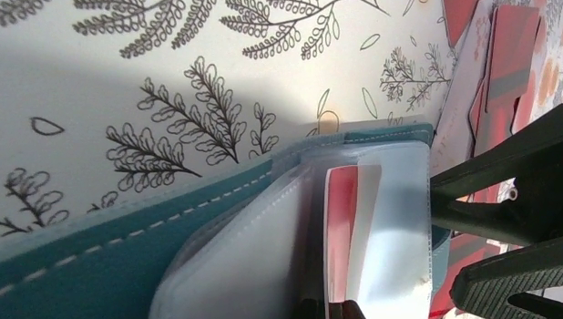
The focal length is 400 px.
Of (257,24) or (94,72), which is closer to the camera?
(94,72)

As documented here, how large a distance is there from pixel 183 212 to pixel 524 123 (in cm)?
28.8

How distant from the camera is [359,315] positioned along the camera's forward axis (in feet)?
0.255

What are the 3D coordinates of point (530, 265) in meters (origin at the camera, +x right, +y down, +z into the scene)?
(0.072, 0.031, 0.105)

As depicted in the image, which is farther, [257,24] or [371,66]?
[371,66]

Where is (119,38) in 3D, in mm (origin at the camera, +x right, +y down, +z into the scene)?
(-26, -19, 67)

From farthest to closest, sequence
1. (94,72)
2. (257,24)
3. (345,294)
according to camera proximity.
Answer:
(345,294)
(257,24)
(94,72)

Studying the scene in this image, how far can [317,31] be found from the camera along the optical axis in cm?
10.0

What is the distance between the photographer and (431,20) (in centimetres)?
14.3

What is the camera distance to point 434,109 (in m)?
0.161

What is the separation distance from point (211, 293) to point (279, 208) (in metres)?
0.023

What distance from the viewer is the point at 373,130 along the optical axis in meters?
0.128

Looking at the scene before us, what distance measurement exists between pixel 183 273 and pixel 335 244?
0.047 metres

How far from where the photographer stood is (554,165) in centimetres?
14.7

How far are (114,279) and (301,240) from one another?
0.136ft

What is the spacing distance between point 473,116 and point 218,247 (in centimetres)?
16.7

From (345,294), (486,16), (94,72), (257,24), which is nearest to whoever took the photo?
(94,72)

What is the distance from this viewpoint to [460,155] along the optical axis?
0.633ft

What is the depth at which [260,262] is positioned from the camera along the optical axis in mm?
82

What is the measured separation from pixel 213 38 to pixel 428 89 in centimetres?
10.3

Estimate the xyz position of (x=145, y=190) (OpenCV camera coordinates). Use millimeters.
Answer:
(-25, 6, 75)

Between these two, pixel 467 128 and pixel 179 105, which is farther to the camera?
pixel 467 128

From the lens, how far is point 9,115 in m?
0.058
